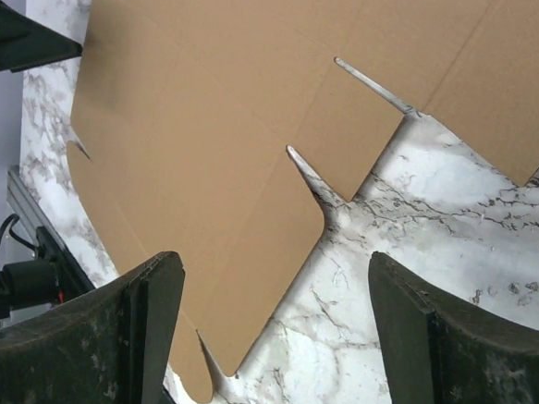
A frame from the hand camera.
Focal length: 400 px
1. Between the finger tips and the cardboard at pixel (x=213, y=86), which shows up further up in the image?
the cardboard at pixel (x=213, y=86)
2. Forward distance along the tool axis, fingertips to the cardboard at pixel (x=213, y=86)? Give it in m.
0.177
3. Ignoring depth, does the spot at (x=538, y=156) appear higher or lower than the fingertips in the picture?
higher
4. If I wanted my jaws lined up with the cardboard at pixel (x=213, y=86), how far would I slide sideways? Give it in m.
left 0.050
